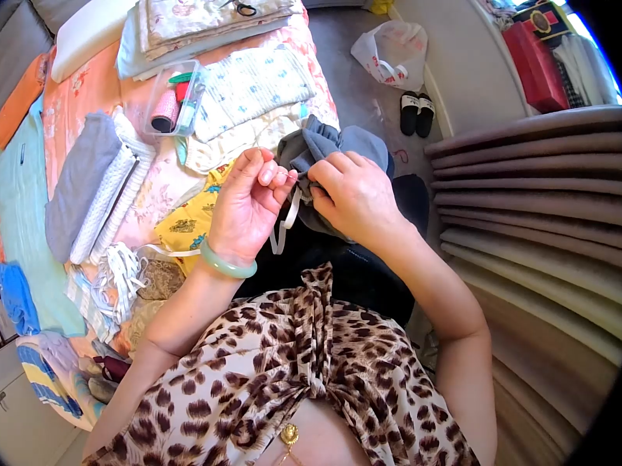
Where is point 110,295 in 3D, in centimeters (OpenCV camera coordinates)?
(-52.3, 17.1, 44.9)

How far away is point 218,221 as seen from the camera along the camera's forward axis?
0.247 metres

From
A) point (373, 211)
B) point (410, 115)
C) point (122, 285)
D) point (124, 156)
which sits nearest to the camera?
point (373, 211)

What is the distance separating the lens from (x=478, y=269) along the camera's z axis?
2.553ft

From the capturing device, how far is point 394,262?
275mm

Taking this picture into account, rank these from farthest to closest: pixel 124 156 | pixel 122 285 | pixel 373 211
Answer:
1. pixel 122 285
2. pixel 124 156
3. pixel 373 211

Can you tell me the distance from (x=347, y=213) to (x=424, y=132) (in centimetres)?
105.3

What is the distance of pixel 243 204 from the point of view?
0.247 metres

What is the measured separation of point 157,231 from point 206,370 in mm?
349

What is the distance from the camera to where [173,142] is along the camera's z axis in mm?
426

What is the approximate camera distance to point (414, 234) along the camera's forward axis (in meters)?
0.273

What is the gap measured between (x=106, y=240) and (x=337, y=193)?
535 mm

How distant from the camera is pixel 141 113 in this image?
403 mm

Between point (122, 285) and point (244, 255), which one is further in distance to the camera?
point (122, 285)

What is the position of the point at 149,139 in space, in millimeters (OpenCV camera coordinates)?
(-361, -217, 421)

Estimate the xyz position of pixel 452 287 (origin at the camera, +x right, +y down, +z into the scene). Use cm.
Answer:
(18.5, 7.0, 26.5)

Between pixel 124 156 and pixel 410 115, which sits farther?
pixel 410 115

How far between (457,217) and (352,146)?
0.791 metres

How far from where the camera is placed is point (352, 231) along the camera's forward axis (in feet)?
0.901

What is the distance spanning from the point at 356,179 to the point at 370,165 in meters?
0.038

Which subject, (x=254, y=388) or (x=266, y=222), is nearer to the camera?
(x=254, y=388)

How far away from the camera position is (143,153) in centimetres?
38.9

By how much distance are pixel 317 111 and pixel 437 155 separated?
80.8 centimetres
